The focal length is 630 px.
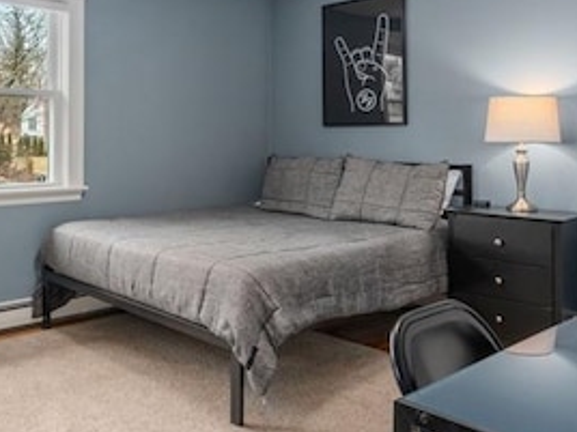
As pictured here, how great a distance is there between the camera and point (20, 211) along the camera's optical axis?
3.60 metres

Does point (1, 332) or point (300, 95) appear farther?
point (300, 95)

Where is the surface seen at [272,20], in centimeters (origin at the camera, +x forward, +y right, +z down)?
(520, -14, -164)

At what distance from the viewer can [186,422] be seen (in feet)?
8.80

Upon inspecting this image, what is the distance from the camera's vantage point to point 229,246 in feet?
10.6

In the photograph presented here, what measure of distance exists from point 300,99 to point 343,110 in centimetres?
42

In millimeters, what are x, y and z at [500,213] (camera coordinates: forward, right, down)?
(3871, 1121, -42)

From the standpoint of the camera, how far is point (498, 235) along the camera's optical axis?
3843 mm

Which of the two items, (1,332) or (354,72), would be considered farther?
(354,72)

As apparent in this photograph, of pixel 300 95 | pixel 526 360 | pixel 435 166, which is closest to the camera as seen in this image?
pixel 526 360

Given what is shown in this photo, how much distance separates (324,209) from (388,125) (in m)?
0.77

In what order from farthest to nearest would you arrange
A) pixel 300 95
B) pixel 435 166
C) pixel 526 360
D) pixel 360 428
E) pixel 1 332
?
1. pixel 300 95
2. pixel 435 166
3. pixel 1 332
4. pixel 360 428
5. pixel 526 360

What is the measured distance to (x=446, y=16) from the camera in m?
4.36

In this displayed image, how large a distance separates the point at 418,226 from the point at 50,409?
7.71 ft

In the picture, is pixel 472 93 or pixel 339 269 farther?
pixel 472 93

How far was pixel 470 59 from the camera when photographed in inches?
170

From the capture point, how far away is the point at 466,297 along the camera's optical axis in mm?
3988

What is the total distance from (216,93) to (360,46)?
1106mm

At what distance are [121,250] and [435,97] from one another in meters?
2.45

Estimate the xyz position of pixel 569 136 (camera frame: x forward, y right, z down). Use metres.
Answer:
(4.06, 1.56, -0.49)

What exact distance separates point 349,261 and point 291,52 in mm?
2433

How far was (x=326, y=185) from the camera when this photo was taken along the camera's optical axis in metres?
4.59

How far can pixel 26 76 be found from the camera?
3.64 metres
